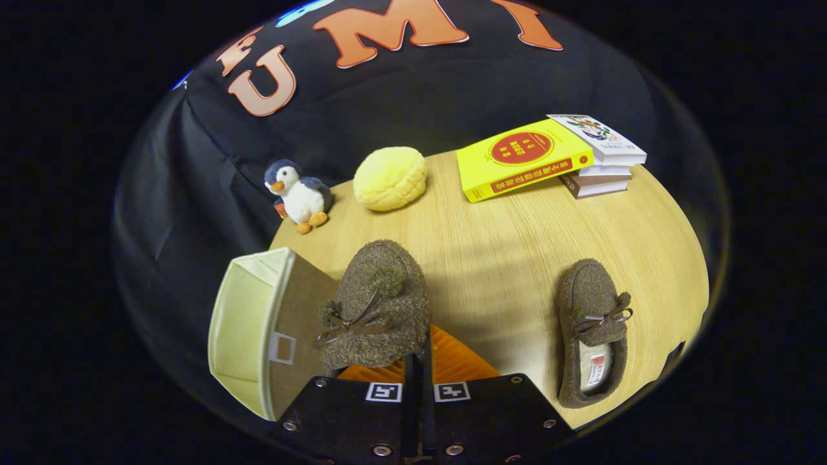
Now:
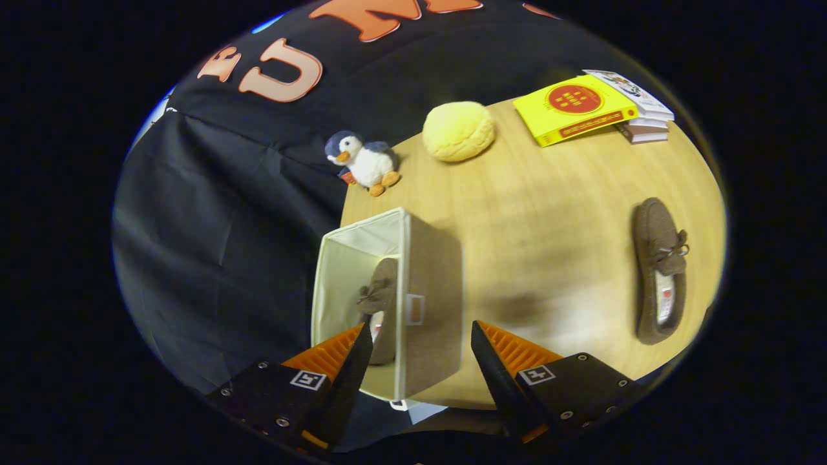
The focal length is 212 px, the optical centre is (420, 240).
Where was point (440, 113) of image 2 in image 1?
[376, 157]
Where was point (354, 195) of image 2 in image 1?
[286, 228]
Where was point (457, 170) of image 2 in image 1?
[380, 220]
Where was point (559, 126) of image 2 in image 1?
[492, 179]
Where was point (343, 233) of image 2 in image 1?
[247, 261]
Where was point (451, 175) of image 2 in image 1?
[372, 225]
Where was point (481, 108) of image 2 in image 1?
[416, 156]
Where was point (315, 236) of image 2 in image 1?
hidden
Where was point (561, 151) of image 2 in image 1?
[490, 208]
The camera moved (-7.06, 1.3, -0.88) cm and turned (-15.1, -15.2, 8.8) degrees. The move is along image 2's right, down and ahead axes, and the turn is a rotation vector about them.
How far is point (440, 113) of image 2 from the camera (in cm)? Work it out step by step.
Same point in image 1: (376, 157)
Lens distortion: too large to triangulate
Estimated depth ≈ 37.0 cm
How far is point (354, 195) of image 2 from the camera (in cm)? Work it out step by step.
Same point in image 1: (286, 228)
Lens distortion: too large to triangulate
Estimated depth ≈ 66.4 cm
